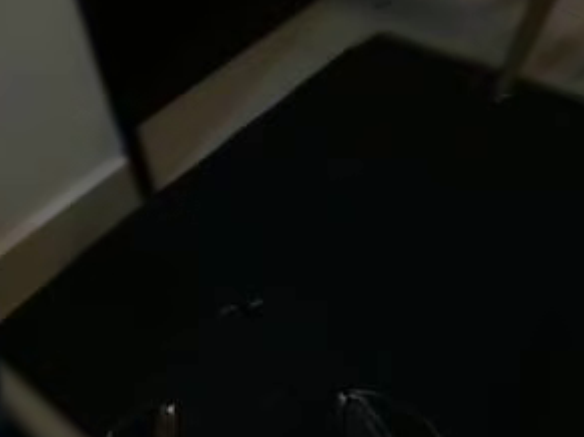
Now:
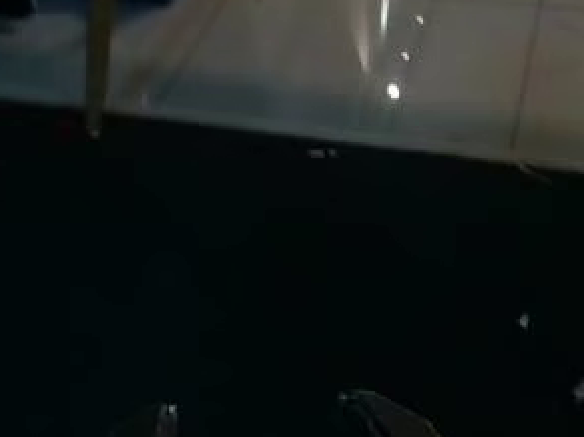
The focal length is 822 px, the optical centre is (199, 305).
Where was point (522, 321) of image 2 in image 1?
out of view
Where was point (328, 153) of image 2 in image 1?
out of view
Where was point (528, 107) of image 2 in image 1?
out of view
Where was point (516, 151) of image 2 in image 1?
out of view
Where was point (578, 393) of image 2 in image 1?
out of view
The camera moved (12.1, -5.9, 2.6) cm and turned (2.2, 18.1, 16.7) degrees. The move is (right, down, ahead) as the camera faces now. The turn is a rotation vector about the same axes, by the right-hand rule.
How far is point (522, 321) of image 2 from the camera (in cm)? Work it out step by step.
Same point in image 1: out of view, so can't triangulate
Depth: about 98.7 cm
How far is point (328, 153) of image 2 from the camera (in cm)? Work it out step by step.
Same point in image 1: out of view, so can't triangulate
Depth: about 123.5 cm
